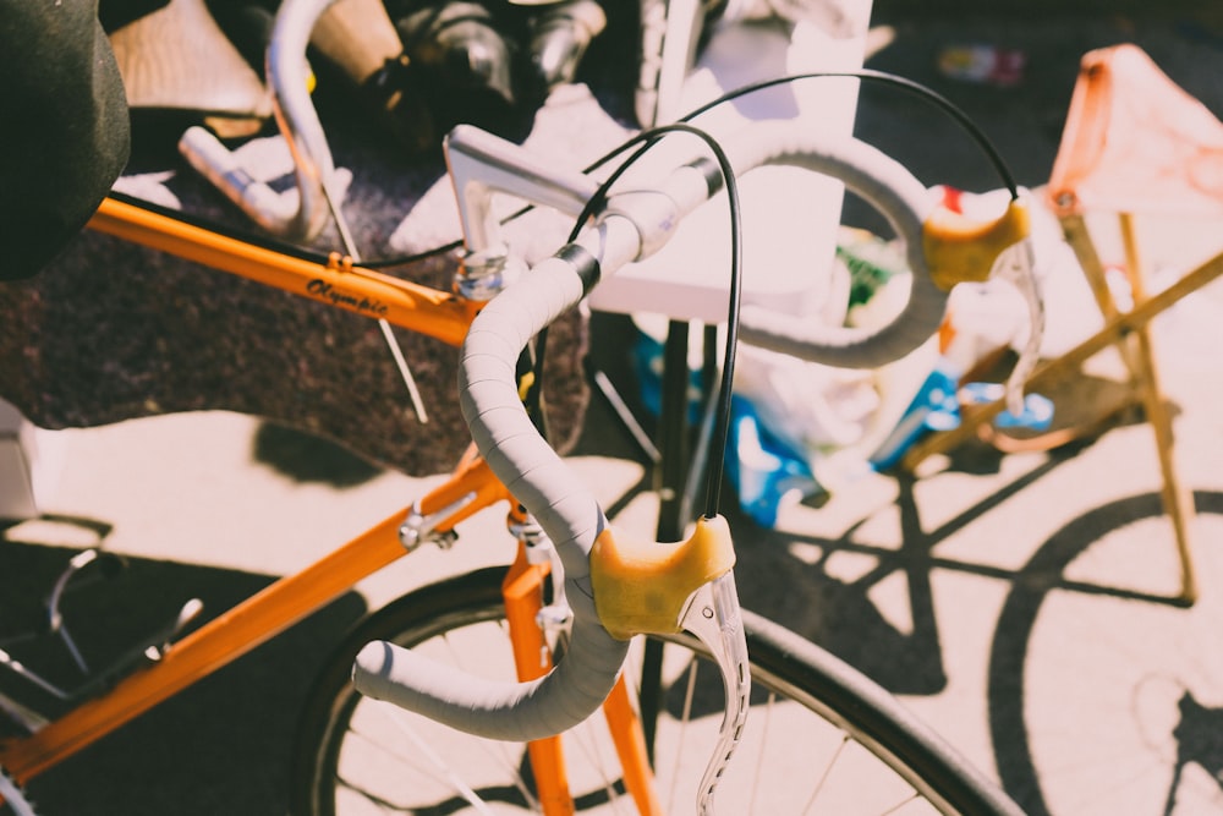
### Depth estimate for the orange bicycle frame at <294, 270>, please. Round it.
101 cm

### how far is it the brake lever at <1030, 290> to the orange bicycle frame at <294, 270>
Round it.
53 cm

